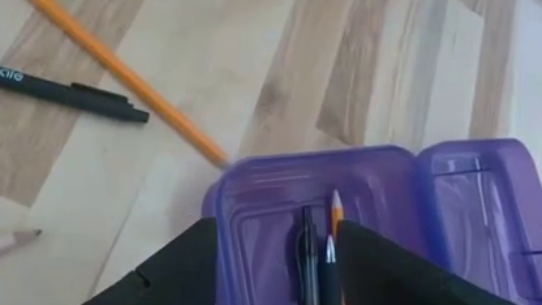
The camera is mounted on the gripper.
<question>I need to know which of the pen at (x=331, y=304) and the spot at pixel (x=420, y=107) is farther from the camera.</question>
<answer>I think the spot at pixel (x=420, y=107).</answer>
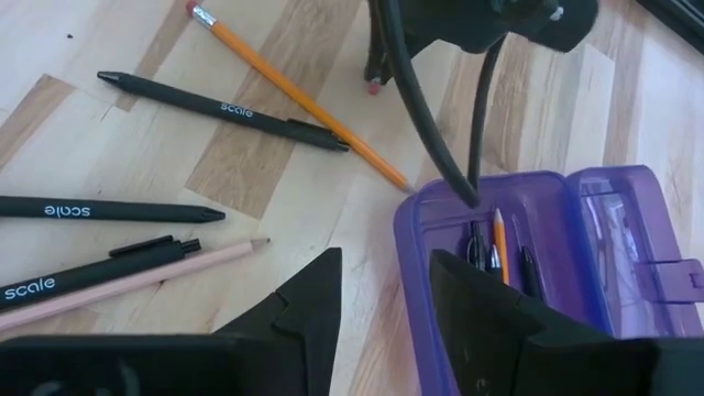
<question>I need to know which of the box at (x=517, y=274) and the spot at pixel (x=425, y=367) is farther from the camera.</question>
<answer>I think the box at (x=517, y=274).</answer>
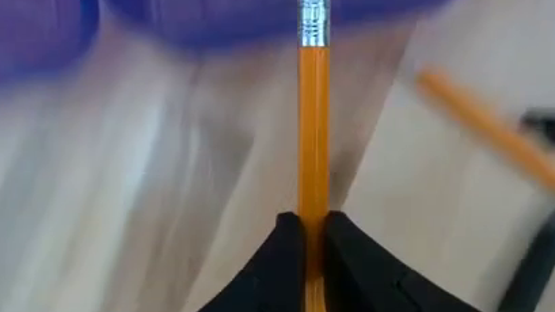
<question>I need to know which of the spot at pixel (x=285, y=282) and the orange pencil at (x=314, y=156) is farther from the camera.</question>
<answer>I think the orange pencil at (x=314, y=156).</answer>
